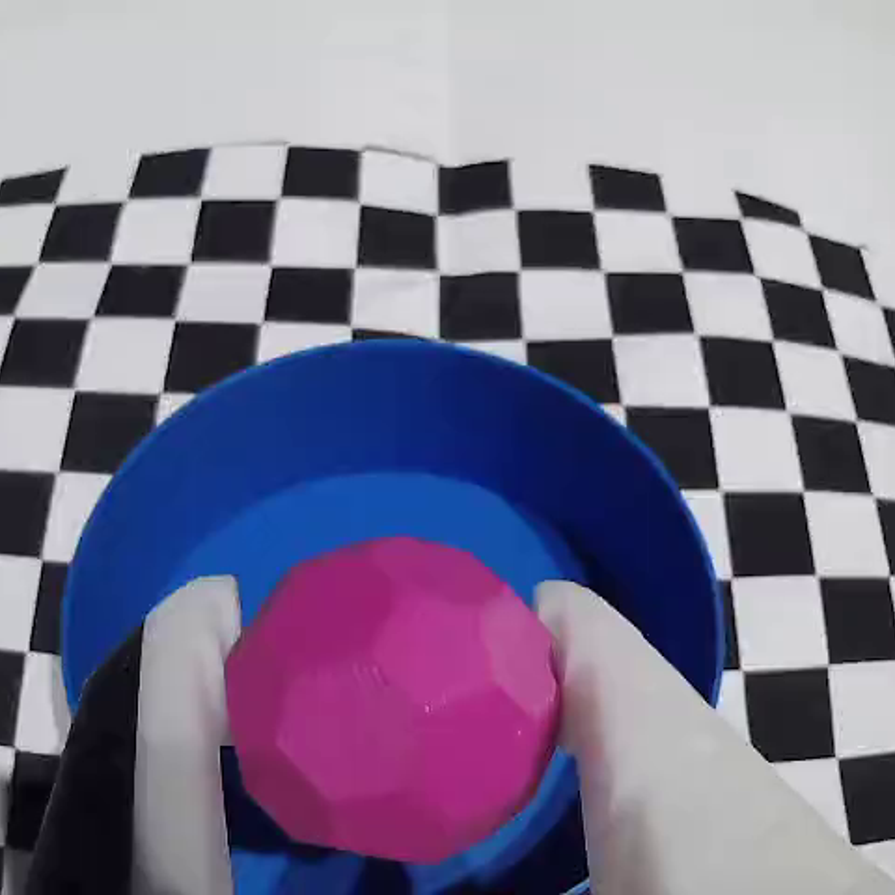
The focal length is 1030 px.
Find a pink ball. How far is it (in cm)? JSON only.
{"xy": [392, 685], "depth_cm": 9.2}
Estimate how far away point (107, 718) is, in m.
0.09
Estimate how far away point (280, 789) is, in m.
0.10
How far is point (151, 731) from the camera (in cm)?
8.6
